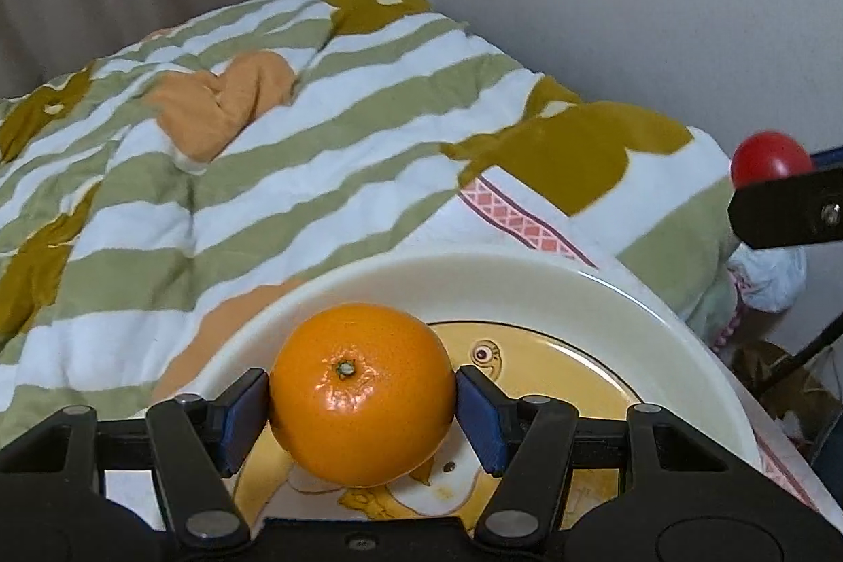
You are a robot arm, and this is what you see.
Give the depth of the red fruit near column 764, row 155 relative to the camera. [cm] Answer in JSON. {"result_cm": 11.1}
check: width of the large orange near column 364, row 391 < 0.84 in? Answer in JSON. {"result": false}
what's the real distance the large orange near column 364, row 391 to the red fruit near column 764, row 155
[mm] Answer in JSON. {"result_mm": 135}
